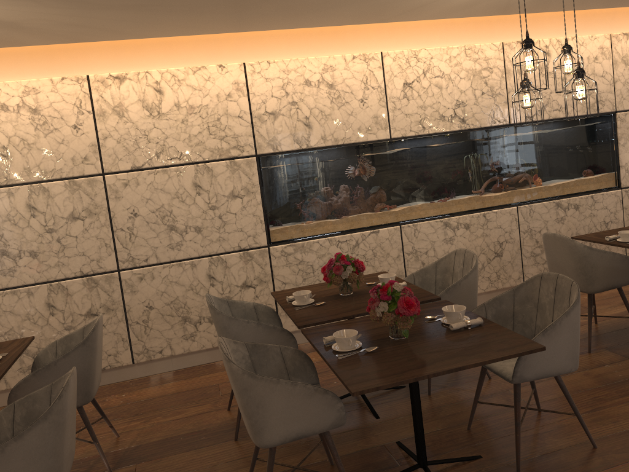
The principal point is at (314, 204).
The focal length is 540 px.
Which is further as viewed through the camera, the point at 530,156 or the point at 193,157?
the point at 530,156

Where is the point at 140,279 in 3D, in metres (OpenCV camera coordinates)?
(-1.43, 0.62, 4.47)

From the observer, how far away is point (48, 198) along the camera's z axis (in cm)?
426

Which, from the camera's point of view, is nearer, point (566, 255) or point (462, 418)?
point (462, 418)

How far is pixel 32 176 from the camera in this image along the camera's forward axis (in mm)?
4226

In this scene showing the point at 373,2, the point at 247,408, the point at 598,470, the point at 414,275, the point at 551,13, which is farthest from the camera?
the point at 551,13

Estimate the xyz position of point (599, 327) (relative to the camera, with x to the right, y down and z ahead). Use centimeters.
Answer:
(231, 100, 441)

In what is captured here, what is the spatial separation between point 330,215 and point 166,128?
62.9 inches

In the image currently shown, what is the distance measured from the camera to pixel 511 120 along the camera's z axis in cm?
526

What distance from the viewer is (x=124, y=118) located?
437 cm

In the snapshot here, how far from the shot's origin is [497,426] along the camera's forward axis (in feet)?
10.2

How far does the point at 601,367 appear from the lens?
12.1 feet

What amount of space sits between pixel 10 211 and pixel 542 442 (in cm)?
399

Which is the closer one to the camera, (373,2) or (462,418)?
(462,418)

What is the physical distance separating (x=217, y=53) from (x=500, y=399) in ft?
11.1

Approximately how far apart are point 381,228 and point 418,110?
3.72 ft

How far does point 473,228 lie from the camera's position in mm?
5224

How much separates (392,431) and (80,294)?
8.79ft

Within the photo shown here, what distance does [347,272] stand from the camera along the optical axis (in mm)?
3536

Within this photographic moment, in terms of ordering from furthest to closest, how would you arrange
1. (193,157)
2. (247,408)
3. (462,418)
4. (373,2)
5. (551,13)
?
(551,13), (193,157), (373,2), (462,418), (247,408)

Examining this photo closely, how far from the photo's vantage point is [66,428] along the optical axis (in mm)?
2242

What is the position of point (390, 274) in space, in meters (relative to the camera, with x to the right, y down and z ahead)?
(0.53, 0.49, 3.76)

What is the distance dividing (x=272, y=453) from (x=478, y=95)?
12.7ft
